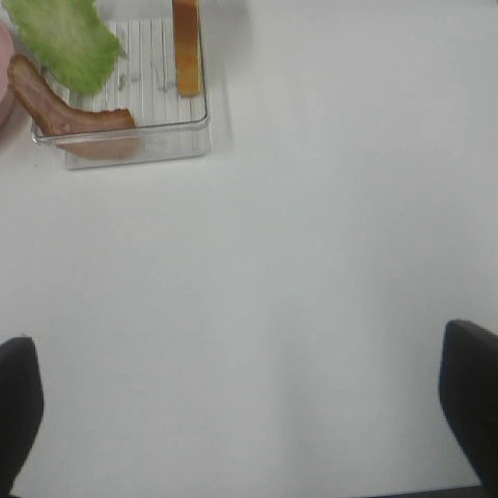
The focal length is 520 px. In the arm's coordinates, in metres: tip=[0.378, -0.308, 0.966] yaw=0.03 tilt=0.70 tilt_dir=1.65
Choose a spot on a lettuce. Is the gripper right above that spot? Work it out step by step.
Lettuce: pixel (62, 31)
Going straight down, the gripper lands at: (237, 396)
Offset right in the image ≈ -0.142 m
Offset up in the image ≈ 0.282 m
Image right, in the arm's axes = (cos(yaw), sin(yaw)) = (cos(0.03), sin(0.03)) = (1.000, 0.030)
Image up, in the arm's axes = (-sin(yaw), cos(yaw)) = (-0.030, 1.000)
Move = offset right * image right + offset up * image up = -0.142 * (1.000, 0.030) + 0.282 * (-0.030, 1.000) = (-0.150, 0.278) m
Goal = tip + move = (0.378, -0.308) + (-0.150, 0.278) = (0.228, -0.030) m
Distance to move = sqrt((-0.150)^2 + 0.278^2) = 0.316 m
Lined up (within 0.02 m)? 0.316 >= 0.02, so no
